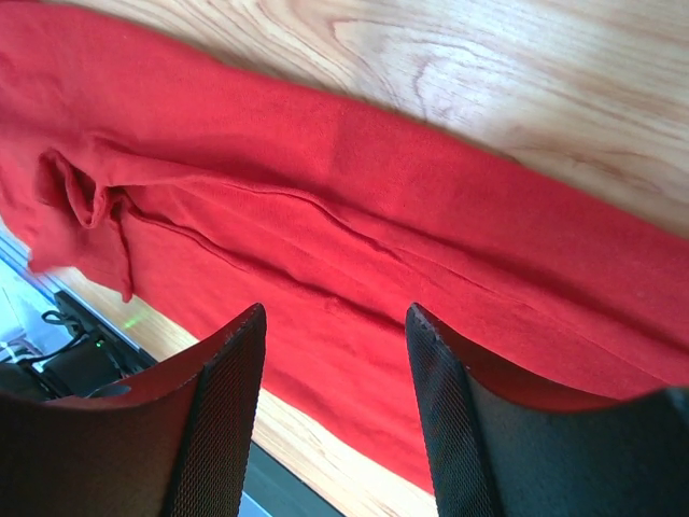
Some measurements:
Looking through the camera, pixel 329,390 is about 28.3 cm away.
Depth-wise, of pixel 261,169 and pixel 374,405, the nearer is pixel 261,169.
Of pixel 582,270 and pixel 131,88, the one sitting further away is pixel 131,88.
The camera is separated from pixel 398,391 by 24.3 cm.
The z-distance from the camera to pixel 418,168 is 16.5 cm.
